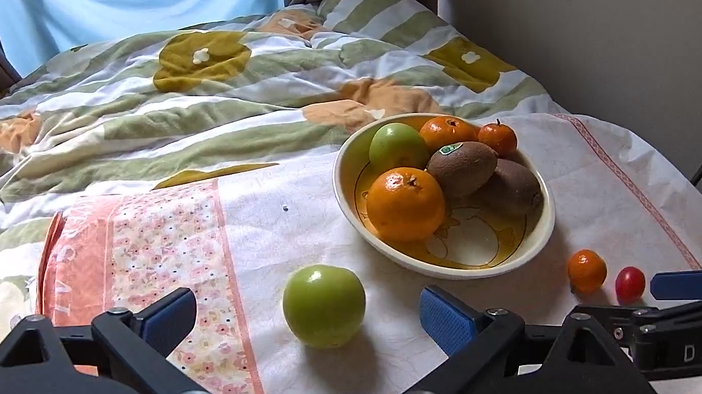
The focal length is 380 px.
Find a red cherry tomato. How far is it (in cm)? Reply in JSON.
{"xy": [630, 283], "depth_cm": 23.2}
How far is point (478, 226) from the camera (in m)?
0.308
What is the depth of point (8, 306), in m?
0.466
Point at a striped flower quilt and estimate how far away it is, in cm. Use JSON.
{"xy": [212, 92], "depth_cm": 81.9}
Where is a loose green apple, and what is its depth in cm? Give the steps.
Pixel: (324, 306)
Opposite edges: (323, 264), (323, 348)
Size in pixels = 348 - 264 = 84 px
Actual size: about 5.4 cm
Depth = focal length * actual size / size in pixels = 380 * 5.4 / 84 = 24.4 cm
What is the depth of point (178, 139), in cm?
73.8
